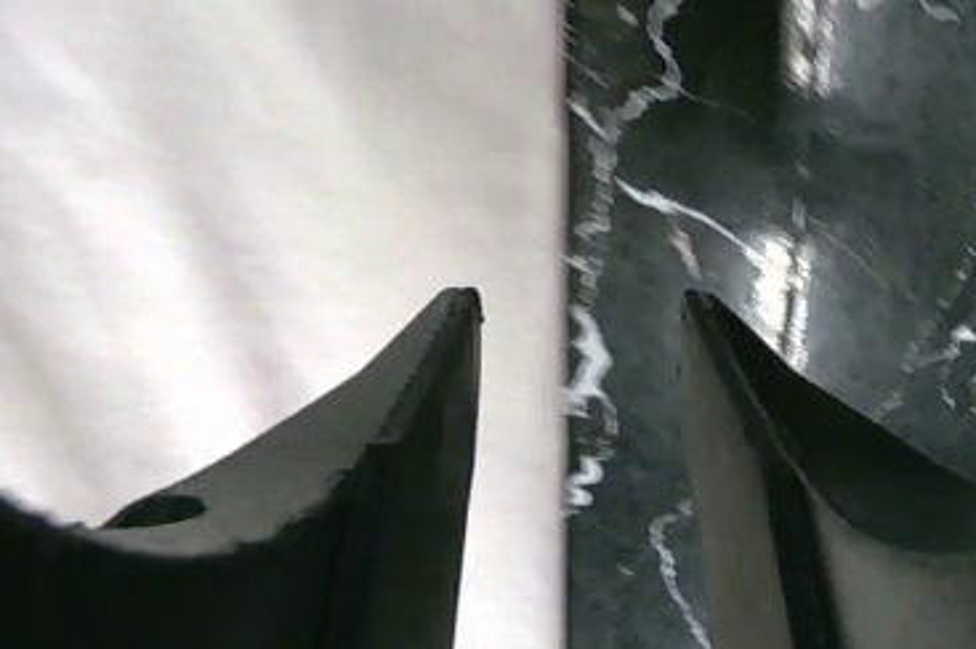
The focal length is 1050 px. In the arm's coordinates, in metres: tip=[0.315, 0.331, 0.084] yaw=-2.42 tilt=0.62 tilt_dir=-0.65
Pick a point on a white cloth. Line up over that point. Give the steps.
White cloth: at (144, 43)
Going straight down, the gripper lands at: (624, 184)
Offset right in the picture ≈ -0.089 m
Offset up in the picture ≈ 0.032 m
Picture right, in the arm's axes = (cos(yaw), sin(yaw)) = (cos(-2.42), sin(-2.42)) = (-0.751, -0.661)
Picture up, in the arm's axes = (-sin(yaw), cos(yaw)) = (0.661, -0.751)
Move = offset right * picture right + offset up * picture up = -0.089 * (-0.751, -0.661) + 0.032 * (0.661, -0.751) = (0.088, 0.035) m
Target = tip + move = (0.315, 0.331) + (0.088, 0.035) = (0.403, 0.366) m
Distance to move = sqrt(0.088^2 + 0.035^2) = 0.095 m
Lined up before the move (within 0.02 m)? 0.095 >= 0.02, so no
